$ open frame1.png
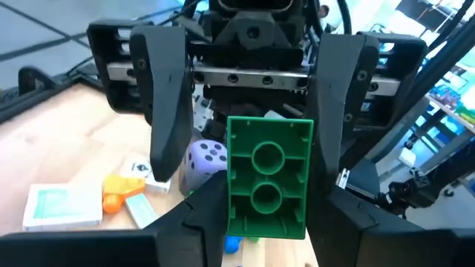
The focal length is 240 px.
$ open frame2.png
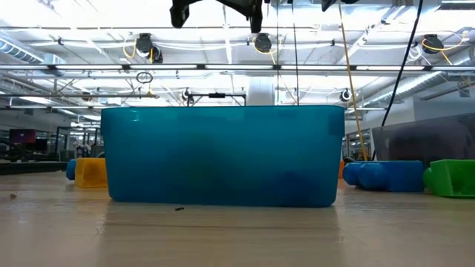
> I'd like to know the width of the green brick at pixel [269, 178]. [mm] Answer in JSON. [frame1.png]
{"value_mm": 31}
